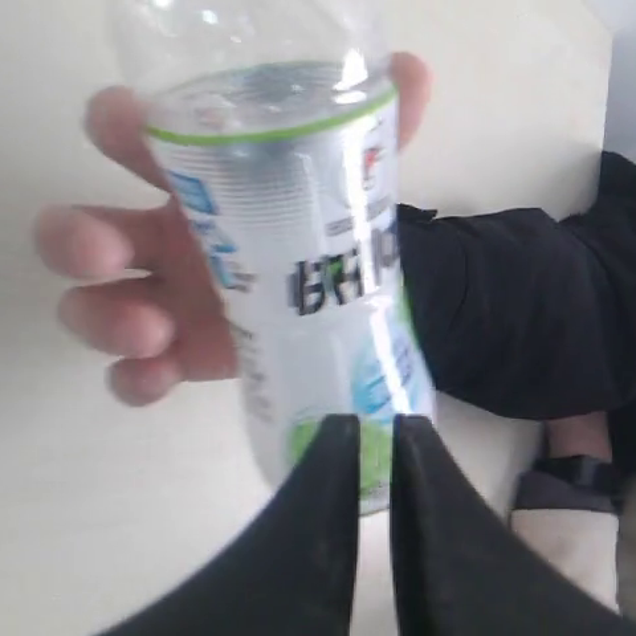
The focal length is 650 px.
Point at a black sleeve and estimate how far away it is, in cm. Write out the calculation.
Position in the image: (539, 317)
Endpoints: (529, 418), (535, 210)
Apparent span = √((535 - 529)² + (418 - 210)²) = 208 px
Actual span ≈ 14.8 cm
Distance = focal length × actual span / apparent span = 650 × 14.8 / 208 = 46.2 cm
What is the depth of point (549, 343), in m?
0.443
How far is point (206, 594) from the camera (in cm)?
6.4
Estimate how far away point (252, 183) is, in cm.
13.5
